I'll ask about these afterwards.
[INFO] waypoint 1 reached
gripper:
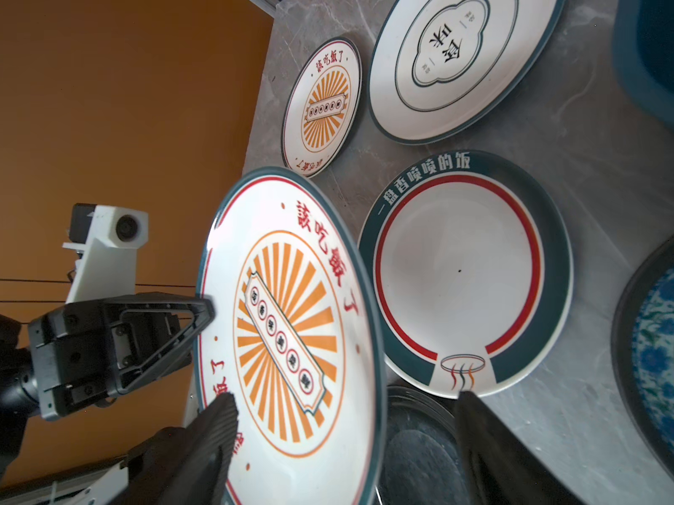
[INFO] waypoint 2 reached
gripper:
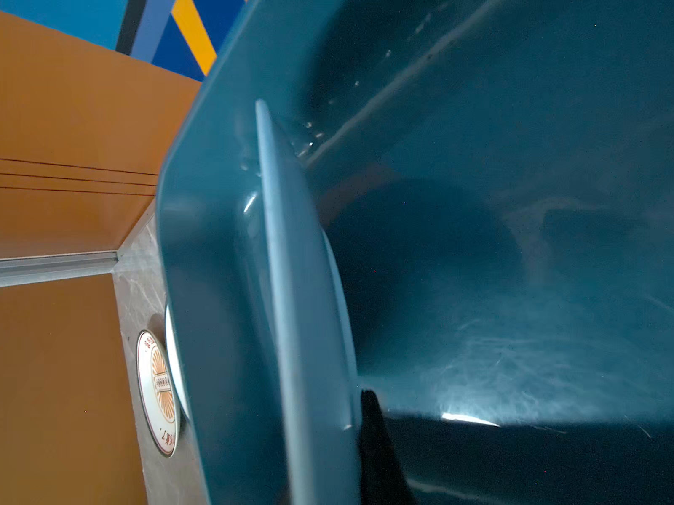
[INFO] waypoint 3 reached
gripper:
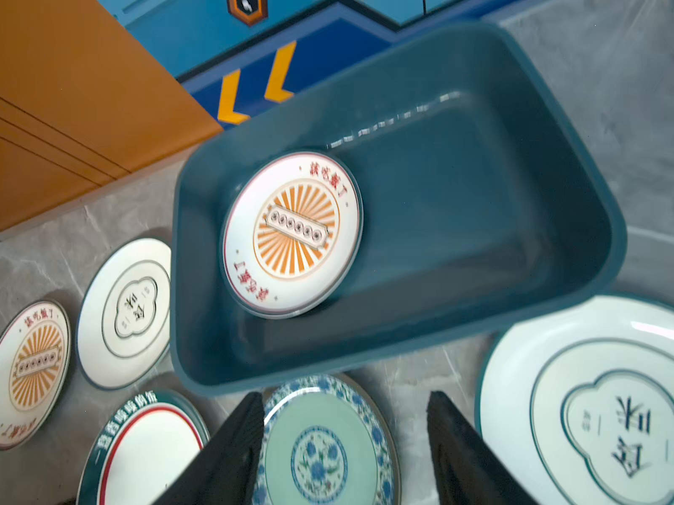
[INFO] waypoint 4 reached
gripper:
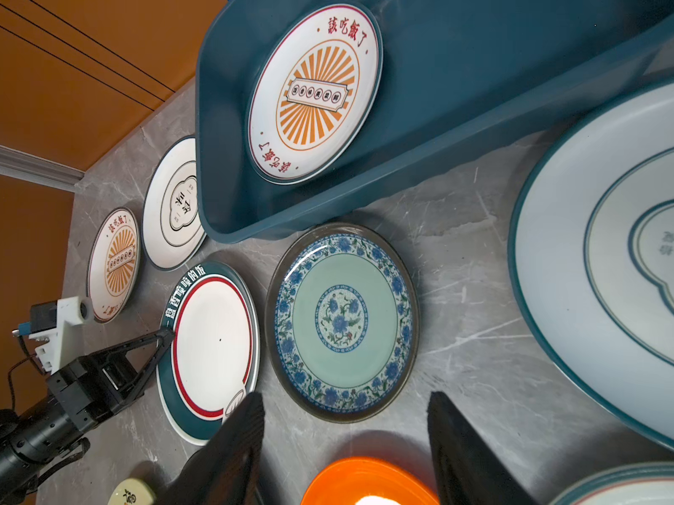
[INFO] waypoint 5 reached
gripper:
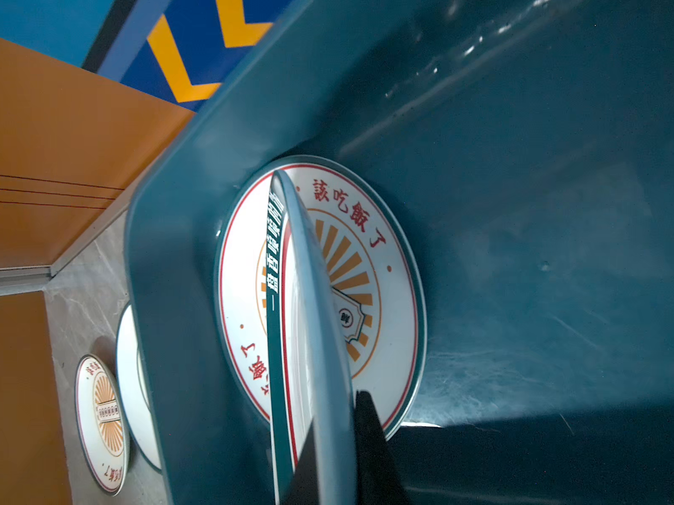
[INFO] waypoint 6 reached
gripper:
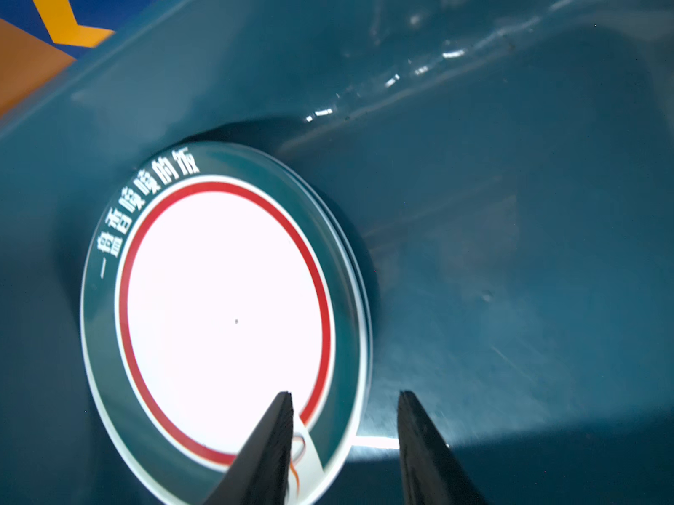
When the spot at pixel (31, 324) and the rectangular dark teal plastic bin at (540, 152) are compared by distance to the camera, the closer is the rectangular dark teal plastic bin at (540, 152).
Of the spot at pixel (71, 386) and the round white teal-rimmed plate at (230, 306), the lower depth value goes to the round white teal-rimmed plate at (230, 306).
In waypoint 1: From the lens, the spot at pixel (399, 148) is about 12 in away.
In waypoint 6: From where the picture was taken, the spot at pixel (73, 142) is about 5 in away.
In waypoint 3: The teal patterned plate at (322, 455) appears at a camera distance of 10 in.
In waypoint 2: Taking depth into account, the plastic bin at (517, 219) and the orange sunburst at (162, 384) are 21 in apart.
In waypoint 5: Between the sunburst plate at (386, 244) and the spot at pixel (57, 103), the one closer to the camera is the sunburst plate at (386, 244).
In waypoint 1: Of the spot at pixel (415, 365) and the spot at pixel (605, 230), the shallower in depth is the spot at pixel (605, 230).
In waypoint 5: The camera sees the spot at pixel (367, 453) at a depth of 3 in.
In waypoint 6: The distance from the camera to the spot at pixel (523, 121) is 5 in.
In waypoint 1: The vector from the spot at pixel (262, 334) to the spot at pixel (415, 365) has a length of 5 in.
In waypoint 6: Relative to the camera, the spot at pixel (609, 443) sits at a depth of 5 in.
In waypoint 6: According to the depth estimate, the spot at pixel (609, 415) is 5 in from the camera.
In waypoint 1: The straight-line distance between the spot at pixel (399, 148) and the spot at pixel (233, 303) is 8 in.
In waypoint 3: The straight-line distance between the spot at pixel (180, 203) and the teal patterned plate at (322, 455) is 11 in.
